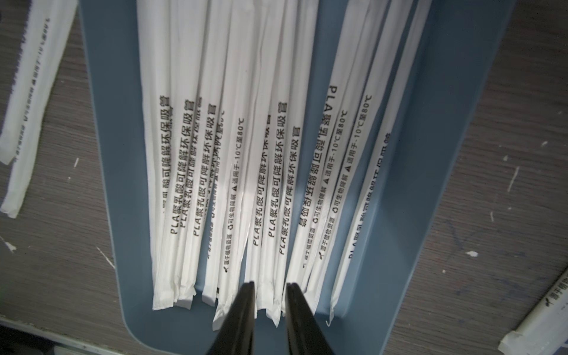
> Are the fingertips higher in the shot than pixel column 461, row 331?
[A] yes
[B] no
A
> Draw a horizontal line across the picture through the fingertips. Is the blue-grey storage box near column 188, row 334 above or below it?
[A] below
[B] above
A
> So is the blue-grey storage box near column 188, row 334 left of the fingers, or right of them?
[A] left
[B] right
A
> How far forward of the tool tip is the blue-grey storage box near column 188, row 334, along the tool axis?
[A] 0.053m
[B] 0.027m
B
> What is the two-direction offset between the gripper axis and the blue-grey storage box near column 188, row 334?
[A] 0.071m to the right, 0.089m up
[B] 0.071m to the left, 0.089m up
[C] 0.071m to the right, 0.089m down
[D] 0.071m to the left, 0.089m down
D
